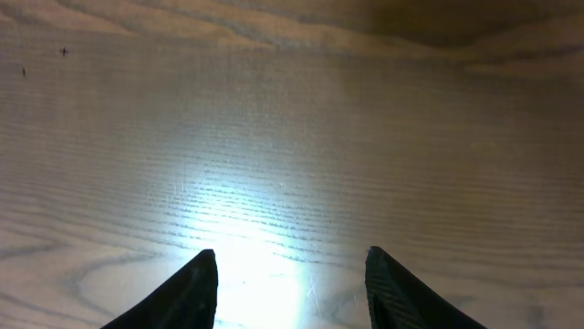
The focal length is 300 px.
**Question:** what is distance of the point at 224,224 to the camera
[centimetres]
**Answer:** Approximately 24.8cm.

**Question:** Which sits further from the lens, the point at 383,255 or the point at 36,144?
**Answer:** That would be the point at 36,144.

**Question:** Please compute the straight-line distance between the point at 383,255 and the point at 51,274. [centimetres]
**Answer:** Straight line: 31.6cm.

